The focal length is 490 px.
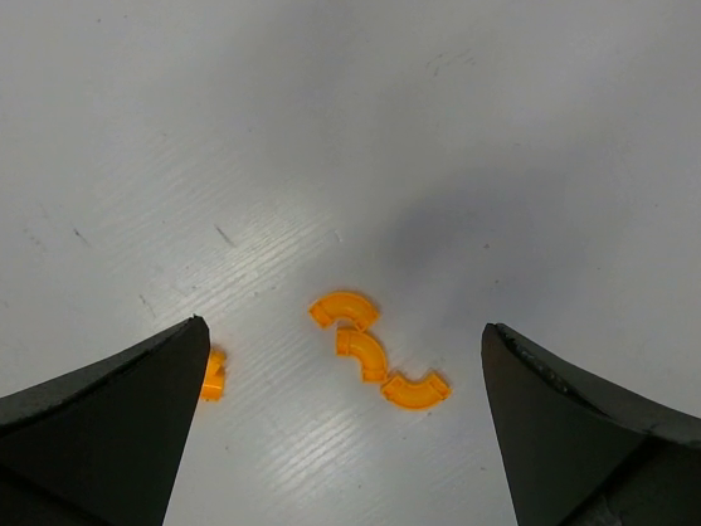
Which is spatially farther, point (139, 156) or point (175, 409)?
point (139, 156)

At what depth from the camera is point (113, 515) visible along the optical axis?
0.309 ft

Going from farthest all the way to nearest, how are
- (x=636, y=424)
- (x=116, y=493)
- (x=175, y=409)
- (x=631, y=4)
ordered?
1. (x=631, y=4)
2. (x=175, y=409)
3. (x=116, y=493)
4. (x=636, y=424)

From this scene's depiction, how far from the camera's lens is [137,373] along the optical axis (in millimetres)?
103

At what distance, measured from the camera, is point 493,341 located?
0.447 feet

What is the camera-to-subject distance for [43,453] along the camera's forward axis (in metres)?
0.073

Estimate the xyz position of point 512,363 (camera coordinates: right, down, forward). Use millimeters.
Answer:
(40, 25, 119)

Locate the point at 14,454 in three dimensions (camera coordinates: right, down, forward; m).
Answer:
(-0.046, 0.026, 0.067)

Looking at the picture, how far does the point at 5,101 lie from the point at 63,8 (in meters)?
0.065

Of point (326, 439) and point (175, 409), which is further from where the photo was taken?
point (326, 439)

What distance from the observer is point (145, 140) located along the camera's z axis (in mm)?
299

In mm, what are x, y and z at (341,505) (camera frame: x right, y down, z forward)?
(-6, 155, 311)

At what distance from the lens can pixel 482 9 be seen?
0.294 m

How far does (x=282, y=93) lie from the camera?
0.297m

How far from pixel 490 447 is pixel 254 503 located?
15.4 centimetres

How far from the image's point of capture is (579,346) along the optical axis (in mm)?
304

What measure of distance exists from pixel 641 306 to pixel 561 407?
0.256 m

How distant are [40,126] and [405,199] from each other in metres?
0.224

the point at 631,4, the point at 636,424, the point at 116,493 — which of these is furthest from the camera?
the point at 631,4

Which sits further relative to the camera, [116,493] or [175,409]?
[175,409]

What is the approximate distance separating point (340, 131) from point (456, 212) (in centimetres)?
8.5

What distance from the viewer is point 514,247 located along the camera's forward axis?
11.86 inches

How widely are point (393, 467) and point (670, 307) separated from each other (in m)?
0.202
